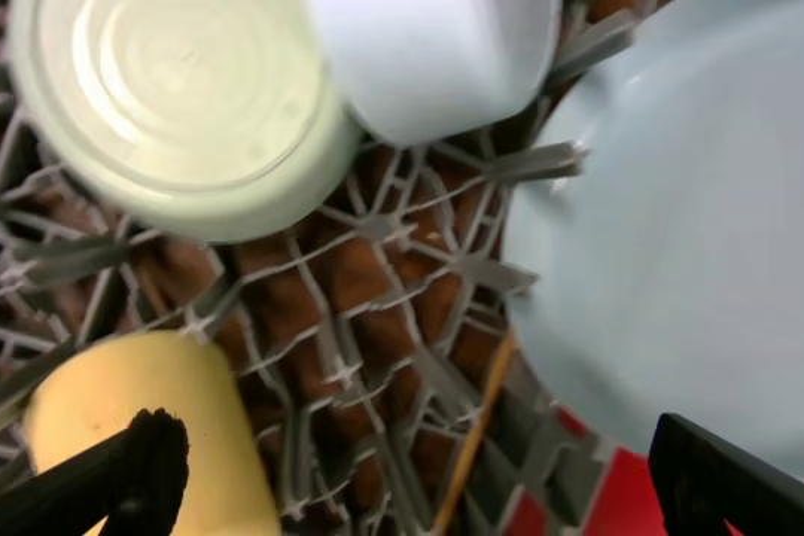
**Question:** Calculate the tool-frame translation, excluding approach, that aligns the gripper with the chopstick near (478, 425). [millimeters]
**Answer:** 33 mm to the right / 122 mm down

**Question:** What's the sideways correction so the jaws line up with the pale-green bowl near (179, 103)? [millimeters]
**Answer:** 73 mm to the left

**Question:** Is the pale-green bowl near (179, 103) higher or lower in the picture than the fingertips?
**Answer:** higher

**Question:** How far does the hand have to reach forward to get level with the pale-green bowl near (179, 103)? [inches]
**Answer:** 3.3 in

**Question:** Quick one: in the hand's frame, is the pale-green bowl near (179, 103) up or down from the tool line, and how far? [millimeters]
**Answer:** 53 mm up

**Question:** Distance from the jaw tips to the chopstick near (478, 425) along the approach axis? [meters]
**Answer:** 0.130 m

